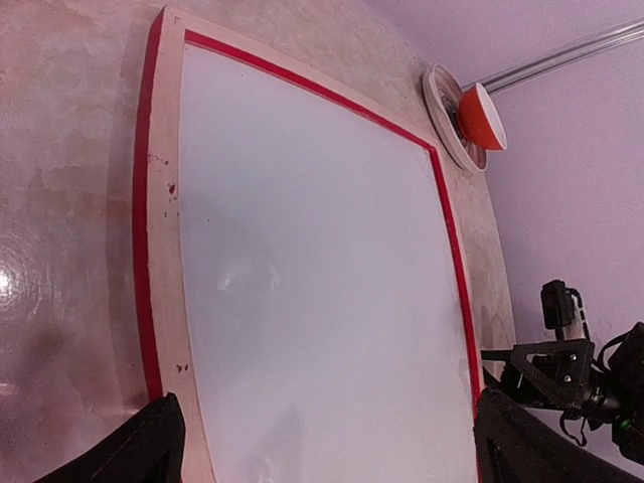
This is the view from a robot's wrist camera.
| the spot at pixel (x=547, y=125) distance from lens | 58.0 centimeters |
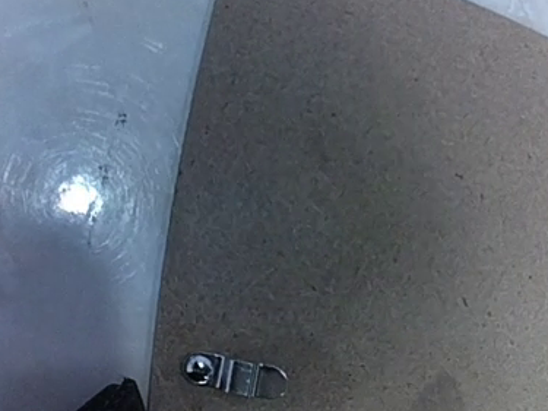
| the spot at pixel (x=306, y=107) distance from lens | 13.0 centimeters |
